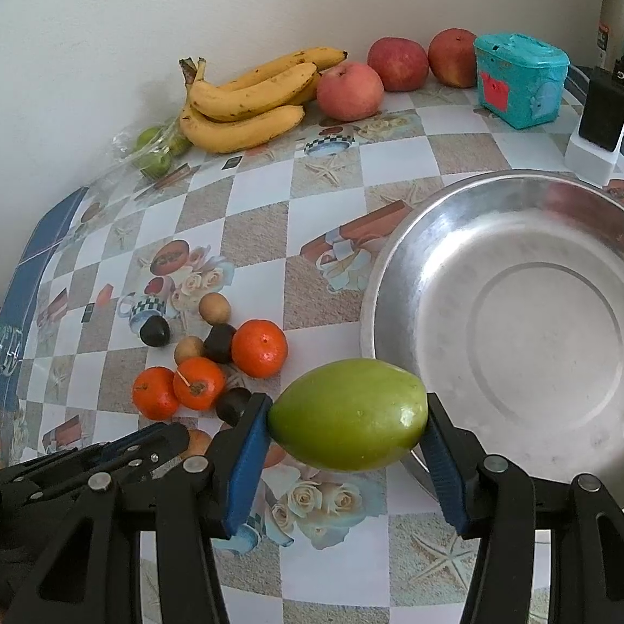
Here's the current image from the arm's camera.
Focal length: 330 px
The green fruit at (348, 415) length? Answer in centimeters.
5.2 cm

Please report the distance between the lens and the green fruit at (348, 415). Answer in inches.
3.7 in

